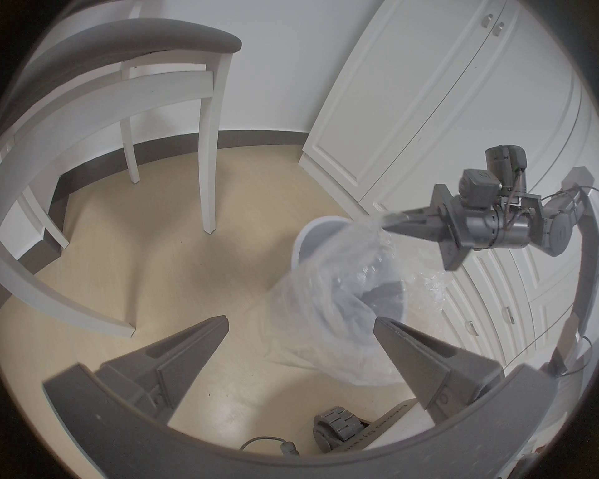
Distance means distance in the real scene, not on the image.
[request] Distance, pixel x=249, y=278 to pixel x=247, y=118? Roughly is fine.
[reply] About 71 centimeters.
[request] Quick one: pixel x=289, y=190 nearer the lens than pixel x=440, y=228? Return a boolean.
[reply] False
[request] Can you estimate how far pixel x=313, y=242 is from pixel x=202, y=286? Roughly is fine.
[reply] They're about 29 centimeters apart.
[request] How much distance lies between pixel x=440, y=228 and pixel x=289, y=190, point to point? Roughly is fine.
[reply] Approximately 61 centimeters.
